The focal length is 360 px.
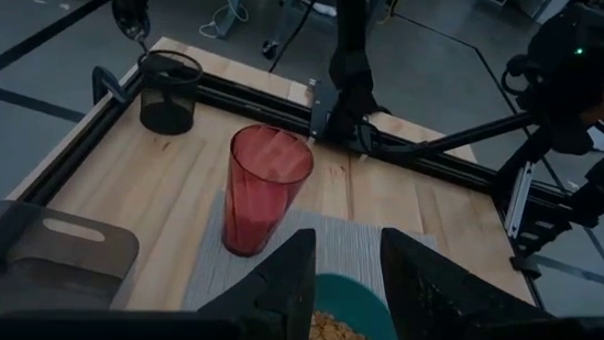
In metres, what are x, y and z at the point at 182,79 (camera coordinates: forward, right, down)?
(0.676, -0.220, -0.166)

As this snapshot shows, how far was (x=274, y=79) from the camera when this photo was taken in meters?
0.80

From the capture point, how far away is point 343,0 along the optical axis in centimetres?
52.6

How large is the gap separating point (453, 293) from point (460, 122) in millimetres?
3253

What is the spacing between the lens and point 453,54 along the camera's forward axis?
423.8cm

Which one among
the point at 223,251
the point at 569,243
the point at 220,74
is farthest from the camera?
the point at 569,243

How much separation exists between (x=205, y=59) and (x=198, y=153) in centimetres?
28.4

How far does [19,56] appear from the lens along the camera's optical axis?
192.4 cm

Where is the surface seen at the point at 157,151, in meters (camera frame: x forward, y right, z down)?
(0.547, -0.215, -0.027)

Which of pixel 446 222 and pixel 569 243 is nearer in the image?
pixel 446 222

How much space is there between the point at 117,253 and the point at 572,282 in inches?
102.07

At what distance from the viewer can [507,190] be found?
71.7cm

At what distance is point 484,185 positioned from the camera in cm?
74.7

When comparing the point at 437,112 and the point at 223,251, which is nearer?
the point at 223,251

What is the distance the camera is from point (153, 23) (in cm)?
258.2

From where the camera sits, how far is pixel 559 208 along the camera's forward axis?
0.77 m

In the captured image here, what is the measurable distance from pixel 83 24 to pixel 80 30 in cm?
7.0

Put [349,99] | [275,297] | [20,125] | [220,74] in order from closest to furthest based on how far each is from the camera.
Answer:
[275,297]
[349,99]
[220,74]
[20,125]

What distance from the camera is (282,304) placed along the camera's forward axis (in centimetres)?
6.1

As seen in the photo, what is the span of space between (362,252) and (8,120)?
1.77 meters

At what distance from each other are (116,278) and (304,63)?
2.66 m

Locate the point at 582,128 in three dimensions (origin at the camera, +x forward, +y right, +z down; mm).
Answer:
(472, 391, -59)

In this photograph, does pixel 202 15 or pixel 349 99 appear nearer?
pixel 349 99
